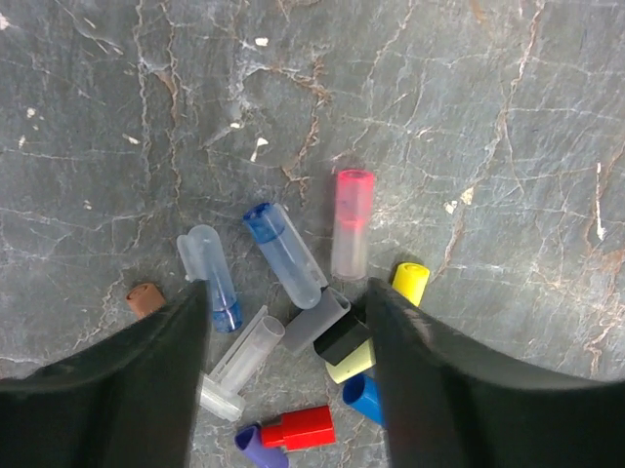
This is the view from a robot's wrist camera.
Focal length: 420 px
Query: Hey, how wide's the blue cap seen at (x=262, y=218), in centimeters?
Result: 1.2 cm.
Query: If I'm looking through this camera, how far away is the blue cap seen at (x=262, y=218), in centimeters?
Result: 14.7 cm.
